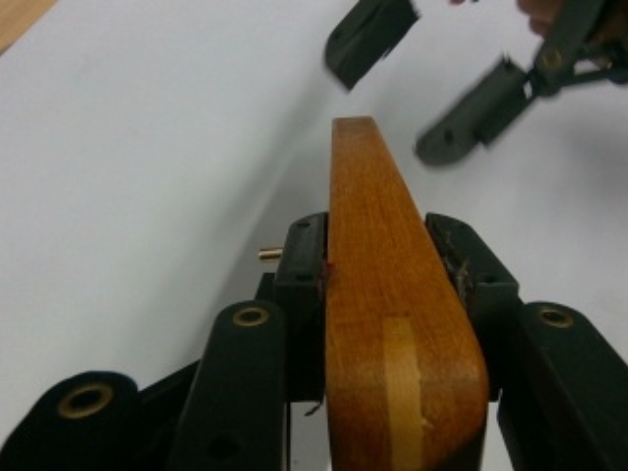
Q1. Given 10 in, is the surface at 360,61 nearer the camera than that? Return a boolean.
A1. True

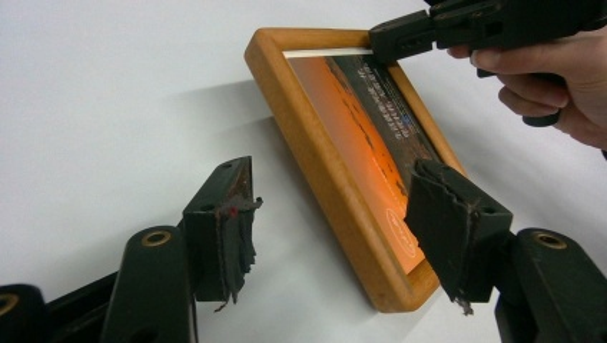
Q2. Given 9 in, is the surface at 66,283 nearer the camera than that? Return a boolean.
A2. True

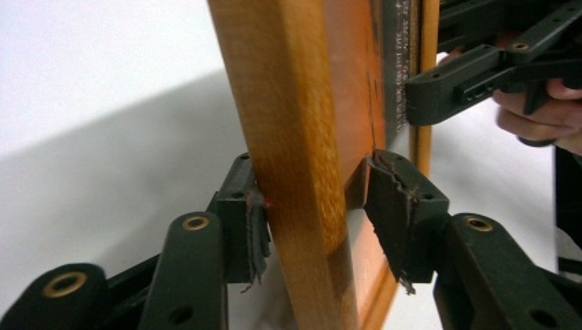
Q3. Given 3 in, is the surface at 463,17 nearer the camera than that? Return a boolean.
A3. False

